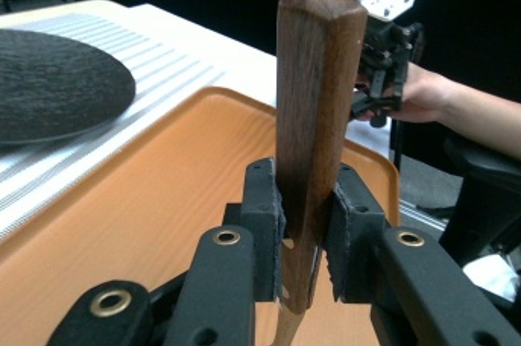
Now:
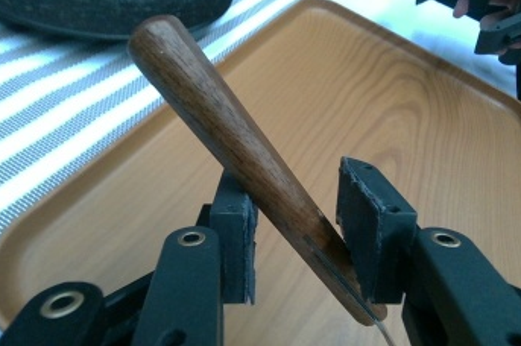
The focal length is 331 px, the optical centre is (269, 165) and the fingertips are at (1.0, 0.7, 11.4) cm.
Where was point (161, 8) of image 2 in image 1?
[71, 110]
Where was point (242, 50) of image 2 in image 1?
[143, 138]
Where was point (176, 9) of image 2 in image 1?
[84, 110]
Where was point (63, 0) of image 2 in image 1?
out of view
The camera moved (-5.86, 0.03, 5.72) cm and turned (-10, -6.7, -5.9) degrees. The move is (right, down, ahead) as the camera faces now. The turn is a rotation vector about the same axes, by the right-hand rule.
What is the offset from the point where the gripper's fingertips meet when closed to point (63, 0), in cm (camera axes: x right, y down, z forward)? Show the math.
Same point in image 1: out of view, so can't triangulate
Depth by eye ≈ 24.1 cm
Right of the camera ≈ -15.2 cm
Down from the camera ≈ -12.2 cm
From the fingertips = (right, down, depth) − fingertips = (-15.2, -12.2, 24.1) − (1.0, 0.7, 11.4) = (-16.2, -12.9, 12.7) cm
Between the fingers? no
